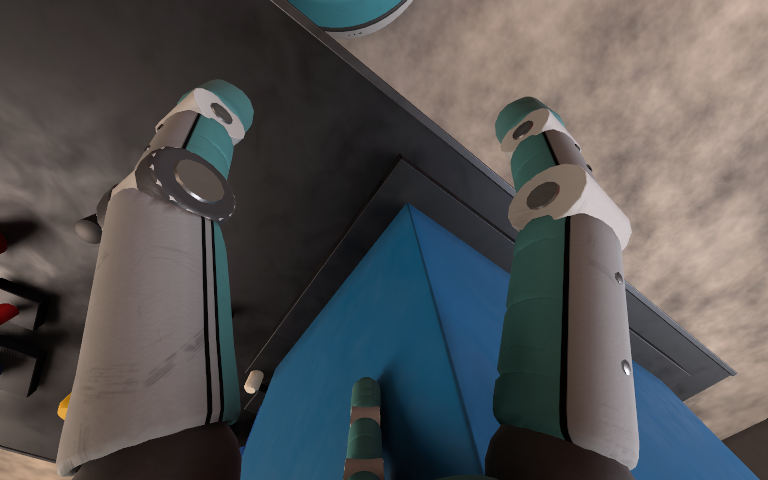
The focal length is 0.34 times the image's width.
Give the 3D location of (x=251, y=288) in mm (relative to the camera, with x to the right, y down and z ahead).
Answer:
(-217, 79, 464)

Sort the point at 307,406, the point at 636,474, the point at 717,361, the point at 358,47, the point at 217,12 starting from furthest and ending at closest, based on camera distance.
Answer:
the point at 358,47, the point at 717,361, the point at 217,12, the point at 307,406, the point at 636,474

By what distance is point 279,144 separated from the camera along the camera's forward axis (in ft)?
1.195

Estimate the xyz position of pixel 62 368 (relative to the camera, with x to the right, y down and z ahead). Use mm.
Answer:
(-611, 244, 539)

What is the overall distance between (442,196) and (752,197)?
1.762 meters

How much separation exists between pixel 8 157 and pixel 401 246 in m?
0.520

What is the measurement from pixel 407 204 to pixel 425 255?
0.127 meters

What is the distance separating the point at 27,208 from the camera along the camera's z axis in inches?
15.62

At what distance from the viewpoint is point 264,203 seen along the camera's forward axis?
39.9cm

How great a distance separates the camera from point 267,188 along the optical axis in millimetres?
390

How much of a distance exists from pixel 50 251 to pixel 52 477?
3191 mm

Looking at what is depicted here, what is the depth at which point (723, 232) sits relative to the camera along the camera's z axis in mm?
1308

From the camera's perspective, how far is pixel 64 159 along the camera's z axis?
0.368 meters

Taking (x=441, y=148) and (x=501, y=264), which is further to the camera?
(x=501, y=264)

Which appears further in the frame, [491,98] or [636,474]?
[491,98]

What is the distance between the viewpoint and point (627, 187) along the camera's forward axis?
1203 millimetres

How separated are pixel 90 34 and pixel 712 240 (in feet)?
6.978

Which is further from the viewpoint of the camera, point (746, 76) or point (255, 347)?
point (746, 76)

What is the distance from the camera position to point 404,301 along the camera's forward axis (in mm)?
223

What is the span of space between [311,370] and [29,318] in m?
0.512

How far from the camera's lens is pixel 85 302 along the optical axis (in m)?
0.471

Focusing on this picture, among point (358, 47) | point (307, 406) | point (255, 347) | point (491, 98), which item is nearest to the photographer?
point (307, 406)

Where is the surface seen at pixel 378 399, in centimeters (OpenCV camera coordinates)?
(-0.3, 9.7, 17.3)
